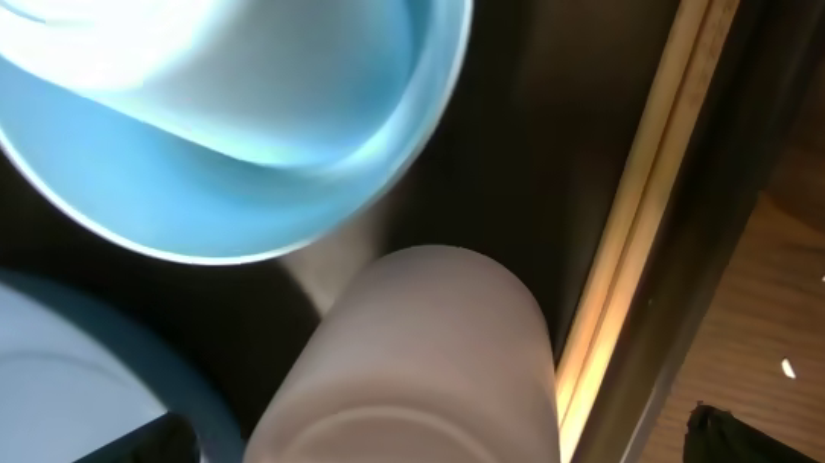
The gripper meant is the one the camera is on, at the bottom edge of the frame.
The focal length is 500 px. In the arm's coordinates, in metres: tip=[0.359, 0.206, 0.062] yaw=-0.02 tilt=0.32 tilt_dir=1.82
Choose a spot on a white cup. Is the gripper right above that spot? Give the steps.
White cup: at (407, 398)
Where the gripper would land: (429, 453)
Error right in the picture ≈ -0.002 m
Error up in the picture ≈ 0.016 m
Picture right, in the arm's axes = (cos(yaw), sin(yaw)) = (cos(-0.02), sin(-0.02)) = (1.000, -0.020)
Picture up, in the arm's axes = (-sin(yaw), cos(yaw)) = (0.020, 1.000)
Move = error right · picture right + error up · picture up = -0.002 · (1.000, -0.020) + 0.016 · (0.020, 1.000) = (-0.002, 0.016) m
New position = tip + move = (0.359, 0.206) + (-0.002, 0.016) = (0.357, 0.222) m
Distance to move = √((-0.002)² + 0.016²) = 0.016 m
Lined up (within 0.02 m)? 0.016 < 0.02, so yes
